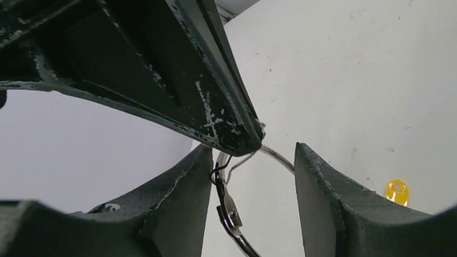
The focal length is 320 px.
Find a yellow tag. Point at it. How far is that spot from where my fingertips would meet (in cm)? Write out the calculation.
Where the fingertips would meet: pixel (255, 150), depth ≈ 14.9 cm
Yellow tag: pixel (397, 192), depth ≈ 32.0 cm
Ahead = object depth - fingertip depth = 32.0 - 14.9 = 17.1 cm
Right of the fingertips ≈ 14.6 cm
Down from the fingertips ≈ 6.4 cm
Total distance = √(ahead² + right² + down²) = √(17.1² + 14.6² + 6.4²) = 23.4 cm
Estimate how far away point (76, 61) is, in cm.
12.2
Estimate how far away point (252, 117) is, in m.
0.13
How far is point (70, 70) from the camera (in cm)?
12.2
